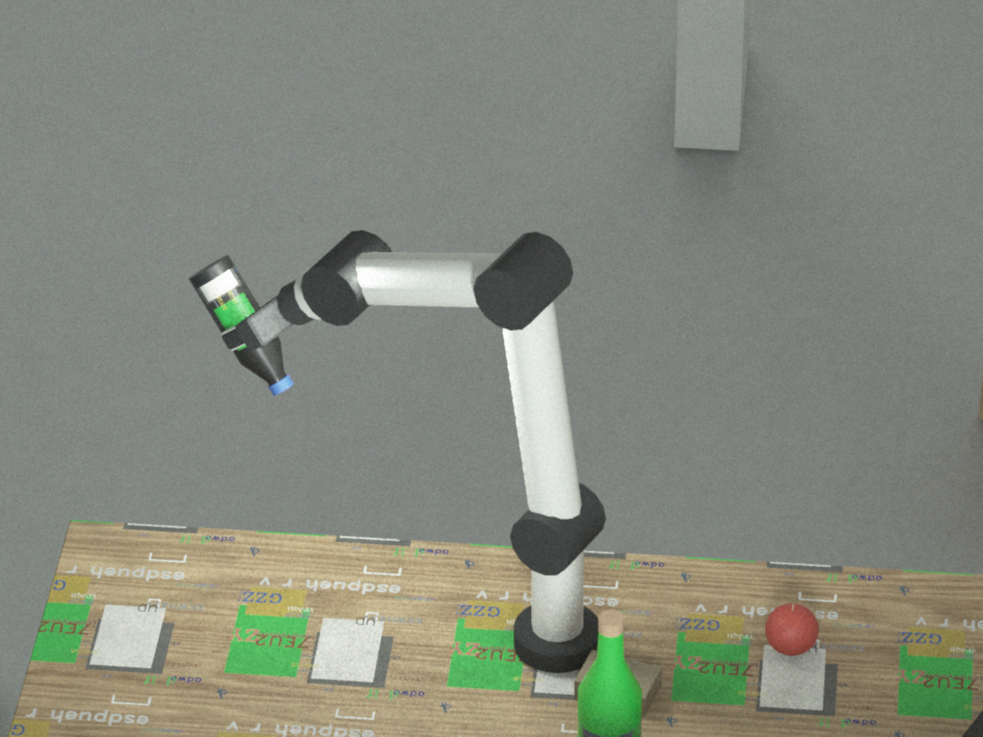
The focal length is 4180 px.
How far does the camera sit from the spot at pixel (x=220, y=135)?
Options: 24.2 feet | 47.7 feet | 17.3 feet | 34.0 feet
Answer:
24.2 feet
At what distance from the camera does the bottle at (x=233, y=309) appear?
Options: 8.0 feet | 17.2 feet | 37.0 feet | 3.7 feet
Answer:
17.2 feet
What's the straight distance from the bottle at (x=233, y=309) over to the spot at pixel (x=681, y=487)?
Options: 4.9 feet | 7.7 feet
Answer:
4.9 feet
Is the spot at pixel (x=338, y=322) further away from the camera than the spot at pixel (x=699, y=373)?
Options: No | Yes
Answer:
No
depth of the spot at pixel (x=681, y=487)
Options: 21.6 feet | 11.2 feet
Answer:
21.6 feet
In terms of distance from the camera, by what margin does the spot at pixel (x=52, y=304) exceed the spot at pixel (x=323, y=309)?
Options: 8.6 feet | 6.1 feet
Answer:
6.1 feet
